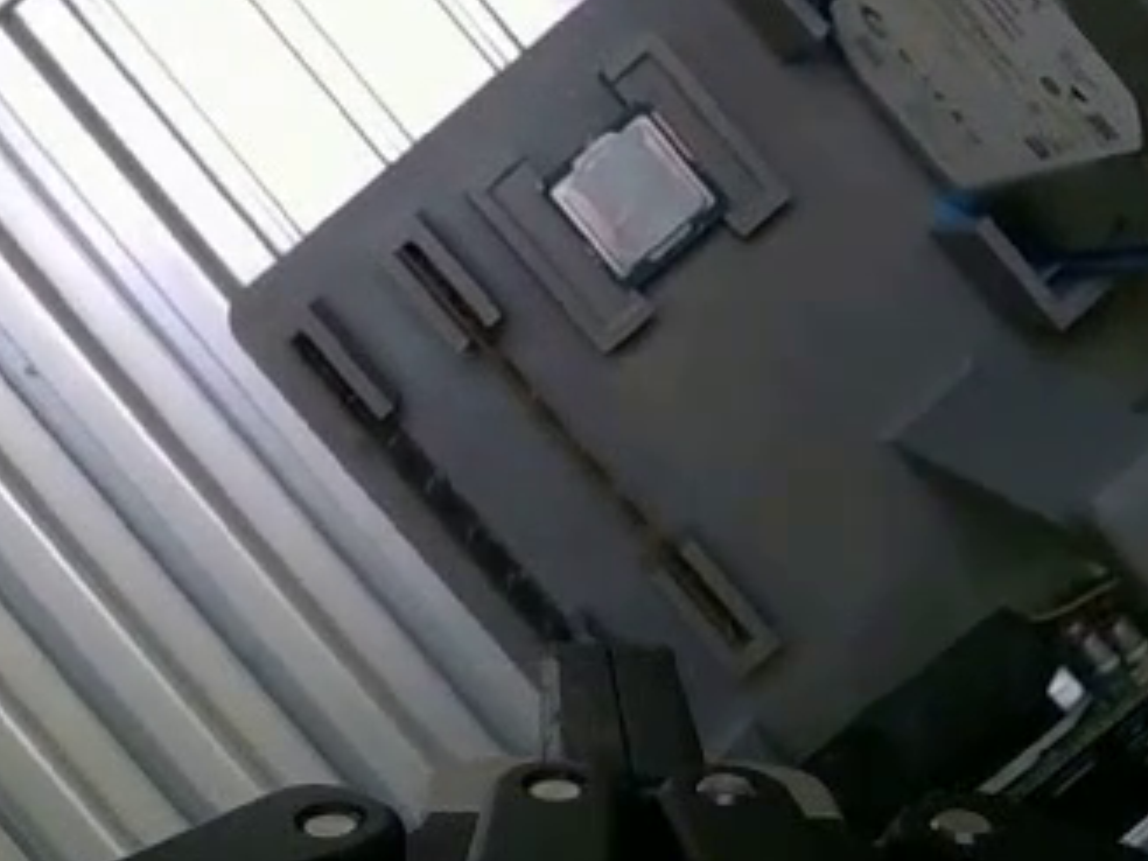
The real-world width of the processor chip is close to 32 millimeters.
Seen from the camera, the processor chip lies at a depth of 357 millimeters.
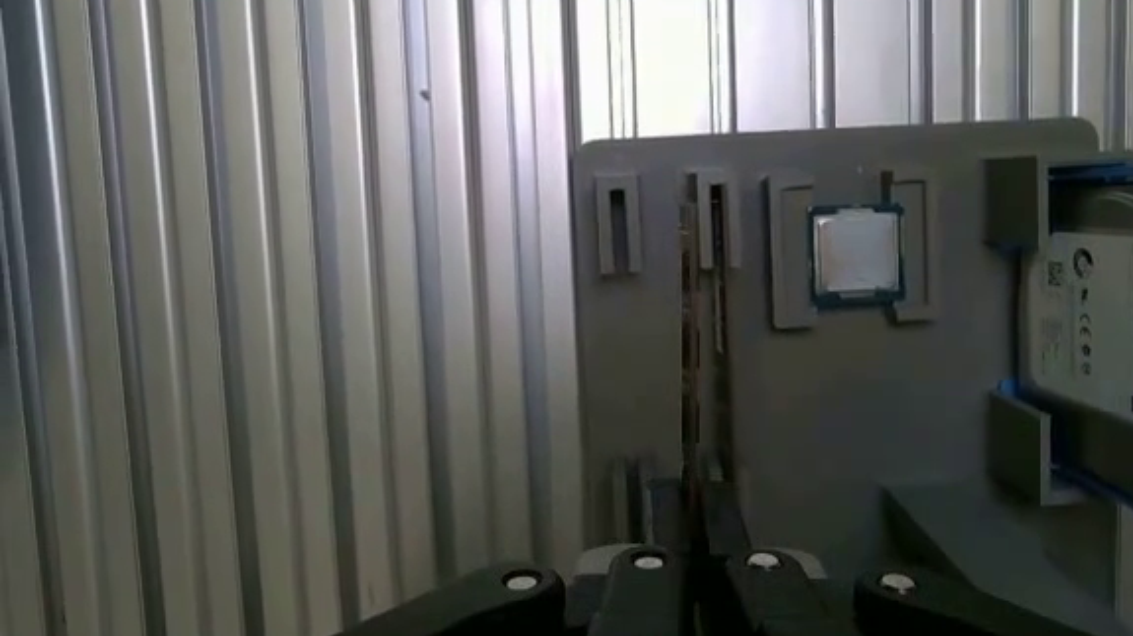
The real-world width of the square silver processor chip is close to 33 millimeters.
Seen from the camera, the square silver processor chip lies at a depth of 287 millimeters.
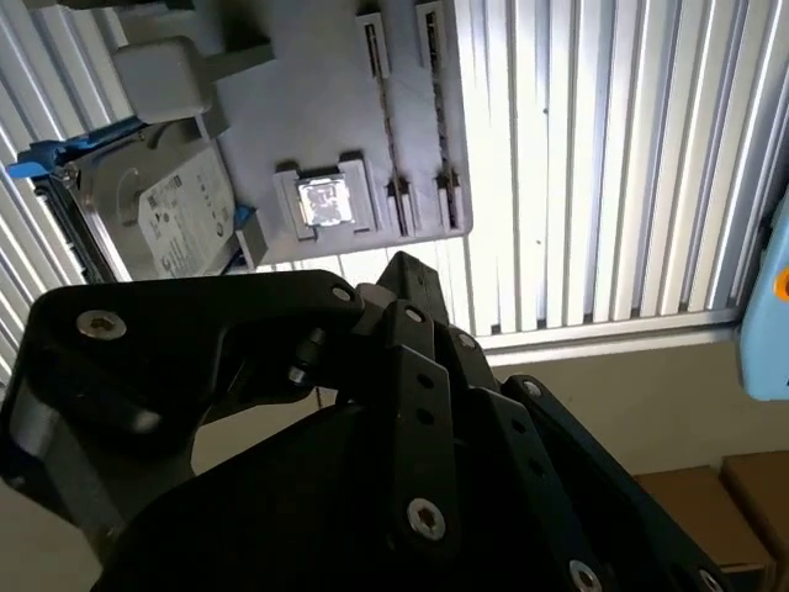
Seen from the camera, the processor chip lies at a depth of 345 millimeters.
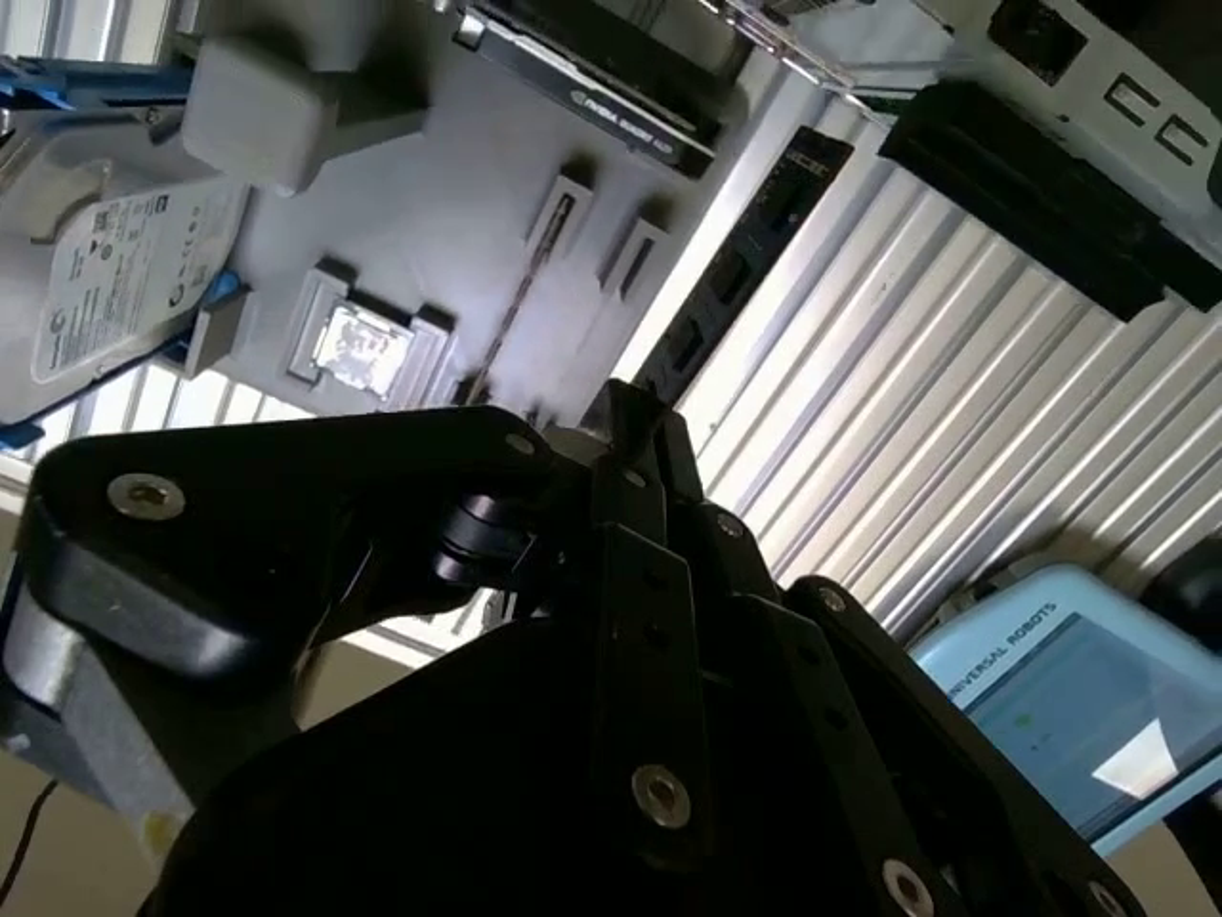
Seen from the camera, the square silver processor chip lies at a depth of 333 millimeters.
